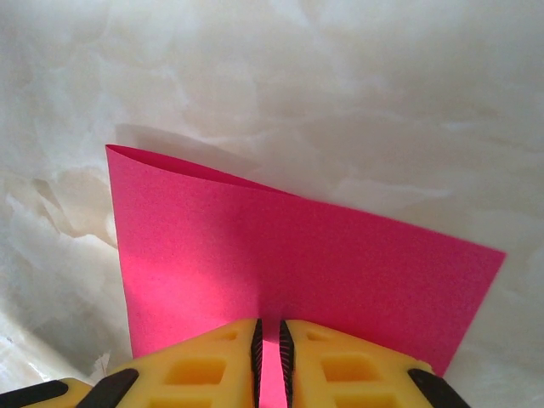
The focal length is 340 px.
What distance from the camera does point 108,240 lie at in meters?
0.112

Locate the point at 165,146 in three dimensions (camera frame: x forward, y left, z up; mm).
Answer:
(87, 28, 16)

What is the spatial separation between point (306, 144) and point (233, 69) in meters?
0.023

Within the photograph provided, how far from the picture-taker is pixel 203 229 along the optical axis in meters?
0.085

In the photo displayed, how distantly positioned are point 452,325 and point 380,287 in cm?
1.7

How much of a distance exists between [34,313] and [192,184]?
133 mm

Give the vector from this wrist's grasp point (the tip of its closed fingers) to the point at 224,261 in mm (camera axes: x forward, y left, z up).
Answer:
(-7, 13, 21)

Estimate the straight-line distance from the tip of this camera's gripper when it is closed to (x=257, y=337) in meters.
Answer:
0.011

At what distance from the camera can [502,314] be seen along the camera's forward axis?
6.6cm

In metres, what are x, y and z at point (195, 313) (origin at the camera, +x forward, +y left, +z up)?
(0.098, 0.022, -0.031)

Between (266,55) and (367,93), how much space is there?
2.2 centimetres

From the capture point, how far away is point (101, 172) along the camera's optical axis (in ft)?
0.331

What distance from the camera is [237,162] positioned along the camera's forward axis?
0.260 feet

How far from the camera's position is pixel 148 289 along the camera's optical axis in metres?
0.105

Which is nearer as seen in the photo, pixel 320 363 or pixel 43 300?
pixel 320 363

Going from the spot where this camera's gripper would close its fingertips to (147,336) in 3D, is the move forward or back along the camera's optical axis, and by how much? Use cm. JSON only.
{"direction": "forward", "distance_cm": 2.2}

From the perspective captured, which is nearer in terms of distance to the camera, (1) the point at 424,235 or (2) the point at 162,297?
(1) the point at 424,235

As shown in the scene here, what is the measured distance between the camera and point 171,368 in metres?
0.066

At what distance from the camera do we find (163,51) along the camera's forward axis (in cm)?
7.7

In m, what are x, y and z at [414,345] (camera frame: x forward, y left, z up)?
(0.074, -0.032, -0.031)

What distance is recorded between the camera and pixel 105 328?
13.4 centimetres

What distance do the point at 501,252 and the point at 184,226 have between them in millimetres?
71

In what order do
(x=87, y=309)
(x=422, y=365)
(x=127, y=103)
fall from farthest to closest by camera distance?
(x=87, y=309), (x=127, y=103), (x=422, y=365)

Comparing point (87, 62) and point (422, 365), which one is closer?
point (422, 365)

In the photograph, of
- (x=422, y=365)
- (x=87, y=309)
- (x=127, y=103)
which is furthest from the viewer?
(x=87, y=309)

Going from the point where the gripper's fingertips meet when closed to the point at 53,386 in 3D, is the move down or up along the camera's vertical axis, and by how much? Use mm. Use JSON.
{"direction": "down", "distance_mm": 31}
